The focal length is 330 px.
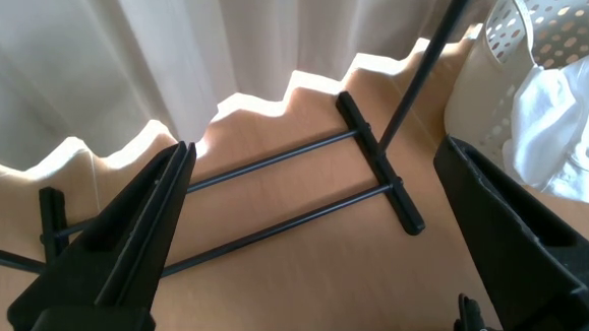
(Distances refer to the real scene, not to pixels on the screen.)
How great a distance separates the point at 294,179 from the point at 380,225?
22.9cm

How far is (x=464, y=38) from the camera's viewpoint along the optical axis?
3.234ft

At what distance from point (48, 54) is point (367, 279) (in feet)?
2.37

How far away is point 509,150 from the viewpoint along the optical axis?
0.61m

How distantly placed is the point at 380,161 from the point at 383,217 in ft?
0.43

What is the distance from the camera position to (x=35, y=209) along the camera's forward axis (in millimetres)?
763

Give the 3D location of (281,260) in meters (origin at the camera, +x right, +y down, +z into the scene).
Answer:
(-0.029, 0.206, 0.729)

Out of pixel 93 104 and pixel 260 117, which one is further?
pixel 260 117

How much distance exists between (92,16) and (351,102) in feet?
1.96

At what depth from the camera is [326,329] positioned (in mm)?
669

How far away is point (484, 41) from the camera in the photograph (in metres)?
0.64

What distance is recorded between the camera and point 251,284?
2.314 ft

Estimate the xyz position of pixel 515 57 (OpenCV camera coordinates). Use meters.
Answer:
(0.370, -0.182, 0.563)

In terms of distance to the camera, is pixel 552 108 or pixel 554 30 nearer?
pixel 552 108

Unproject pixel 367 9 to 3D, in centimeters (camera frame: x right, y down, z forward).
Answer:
(17.8, -38.1, 81.5)

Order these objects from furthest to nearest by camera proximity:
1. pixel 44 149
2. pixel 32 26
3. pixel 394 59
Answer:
1. pixel 394 59
2. pixel 44 149
3. pixel 32 26

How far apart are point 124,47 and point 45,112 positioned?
231 millimetres

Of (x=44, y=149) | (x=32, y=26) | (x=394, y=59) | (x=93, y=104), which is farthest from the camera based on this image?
(x=394, y=59)

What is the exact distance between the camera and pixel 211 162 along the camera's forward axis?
2.726 feet

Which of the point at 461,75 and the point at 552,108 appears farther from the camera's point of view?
the point at 461,75

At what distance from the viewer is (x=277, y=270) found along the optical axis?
2.361 feet

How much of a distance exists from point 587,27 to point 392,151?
1.654 feet

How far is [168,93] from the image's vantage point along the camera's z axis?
0.63 m
